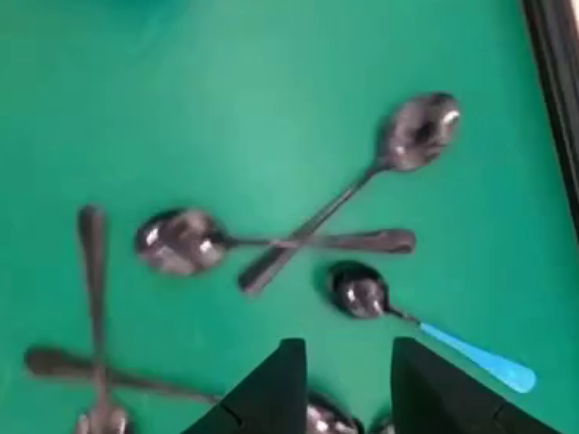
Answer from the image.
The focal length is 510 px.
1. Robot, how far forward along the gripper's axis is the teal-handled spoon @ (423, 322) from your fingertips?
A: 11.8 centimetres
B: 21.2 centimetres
B
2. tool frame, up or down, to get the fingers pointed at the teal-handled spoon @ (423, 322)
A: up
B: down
B
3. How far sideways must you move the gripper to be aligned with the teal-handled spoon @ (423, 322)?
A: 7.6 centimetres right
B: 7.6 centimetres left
A
